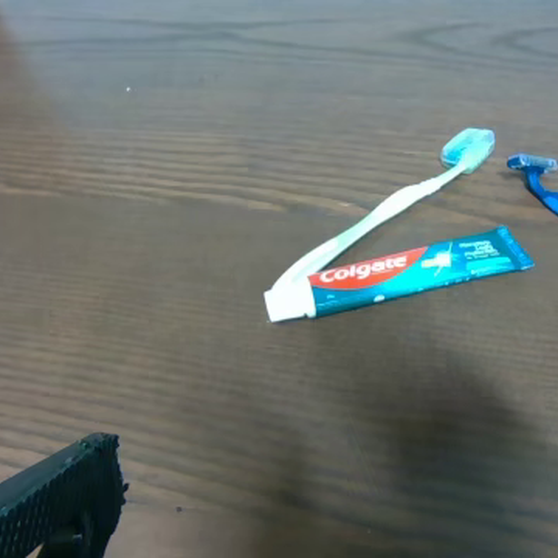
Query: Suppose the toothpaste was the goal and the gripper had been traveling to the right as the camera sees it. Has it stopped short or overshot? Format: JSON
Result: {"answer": "stopped short"}
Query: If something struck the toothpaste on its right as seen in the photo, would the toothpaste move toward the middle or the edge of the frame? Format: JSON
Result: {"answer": "the middle"}
